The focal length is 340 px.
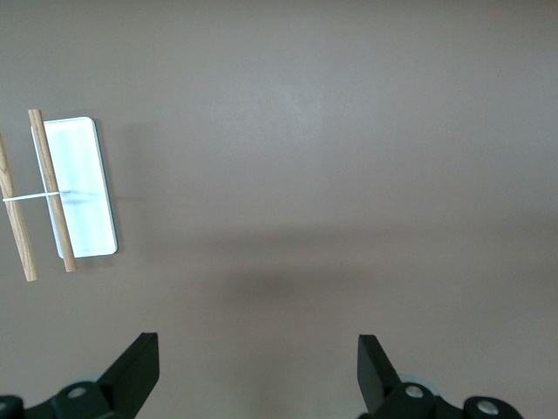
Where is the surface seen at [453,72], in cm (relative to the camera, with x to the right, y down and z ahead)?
(27.7, -22.6, 54.0)

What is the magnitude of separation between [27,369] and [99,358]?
14.8 cm

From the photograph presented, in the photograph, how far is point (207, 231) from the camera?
1.960 feet

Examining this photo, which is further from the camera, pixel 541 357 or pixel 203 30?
pixel 541 357

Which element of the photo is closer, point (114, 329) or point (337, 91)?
point (337, 91)

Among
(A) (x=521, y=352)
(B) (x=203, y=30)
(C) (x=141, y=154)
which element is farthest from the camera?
(A) (x=521, y=352)

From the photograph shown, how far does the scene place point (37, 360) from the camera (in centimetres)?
65.2

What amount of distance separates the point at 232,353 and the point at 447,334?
0.403 metres

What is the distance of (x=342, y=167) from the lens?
1.874ft

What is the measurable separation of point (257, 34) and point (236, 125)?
0.479 feet

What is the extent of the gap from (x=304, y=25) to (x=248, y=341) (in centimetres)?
55.6

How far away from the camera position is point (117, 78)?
554mm

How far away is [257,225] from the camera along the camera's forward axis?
59.3cm

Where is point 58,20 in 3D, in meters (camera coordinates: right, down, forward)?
(-0.359, -0.311, 0.541)

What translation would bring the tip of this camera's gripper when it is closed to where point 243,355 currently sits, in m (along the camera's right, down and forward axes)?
(-0.062, 0.208, 0.474)

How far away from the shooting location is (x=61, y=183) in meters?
0.578

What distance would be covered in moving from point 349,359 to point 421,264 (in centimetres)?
22.4

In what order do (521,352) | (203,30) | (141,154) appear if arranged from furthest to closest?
(521,352) > (141,154) > (203,30)

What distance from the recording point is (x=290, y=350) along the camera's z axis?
63.4cm

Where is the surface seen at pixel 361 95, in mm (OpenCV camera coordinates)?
(130, -192, 549)

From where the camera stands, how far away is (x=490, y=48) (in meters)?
0.531

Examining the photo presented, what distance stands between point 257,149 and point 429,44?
321 millimetres

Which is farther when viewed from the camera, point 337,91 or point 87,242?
point 87,242

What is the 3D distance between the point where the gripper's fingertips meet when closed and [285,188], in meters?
0.429

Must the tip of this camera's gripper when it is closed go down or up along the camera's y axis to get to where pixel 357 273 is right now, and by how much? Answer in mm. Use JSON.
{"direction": "down", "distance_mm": 46}

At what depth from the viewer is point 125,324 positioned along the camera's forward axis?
0.633 meters

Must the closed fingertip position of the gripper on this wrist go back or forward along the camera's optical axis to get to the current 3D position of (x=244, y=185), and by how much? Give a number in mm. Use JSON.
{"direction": "forward", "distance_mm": 417}
